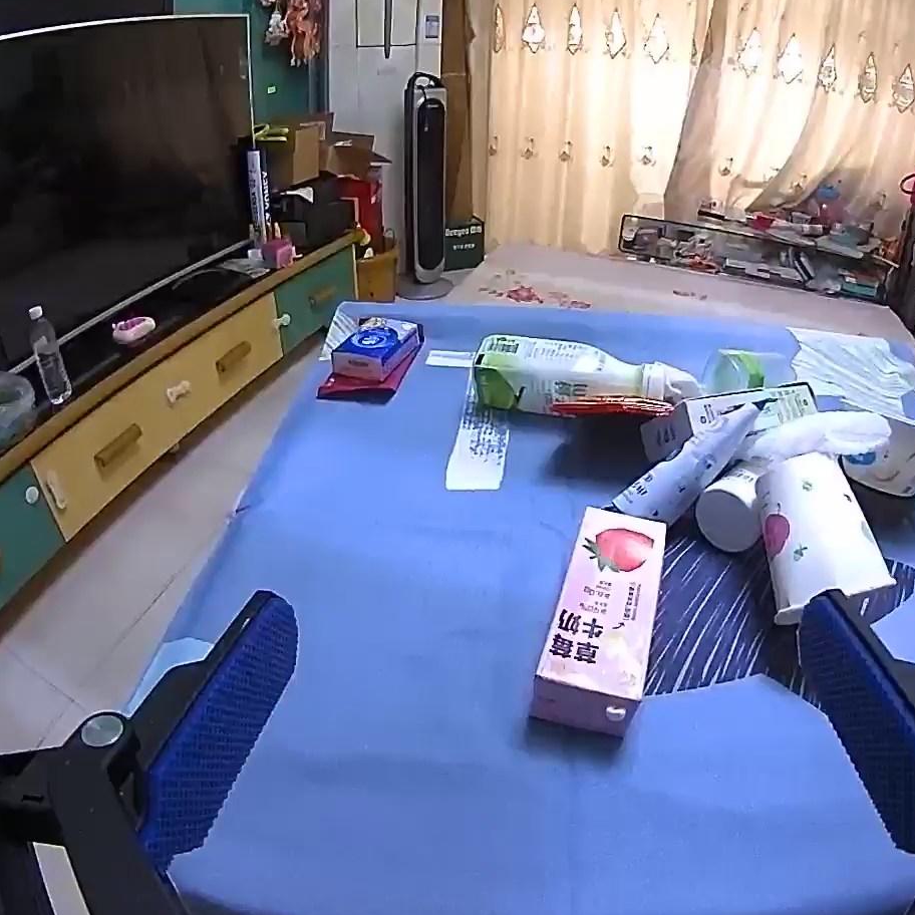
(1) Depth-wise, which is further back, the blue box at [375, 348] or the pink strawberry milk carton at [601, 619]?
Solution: That's the blue box.
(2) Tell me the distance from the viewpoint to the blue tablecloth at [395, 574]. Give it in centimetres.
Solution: Depth: 35.2 centimetres.
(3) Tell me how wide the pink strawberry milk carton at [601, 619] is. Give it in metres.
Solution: 0.048 metres, roughly.
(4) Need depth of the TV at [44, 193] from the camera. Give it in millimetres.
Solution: The camera is 1093 millimetres from the TV at [44, 193].
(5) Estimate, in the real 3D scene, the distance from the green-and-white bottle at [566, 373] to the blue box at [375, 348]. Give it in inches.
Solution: ~6.9 inches
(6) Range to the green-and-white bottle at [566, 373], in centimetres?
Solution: It's about 47.0 centimetres away.
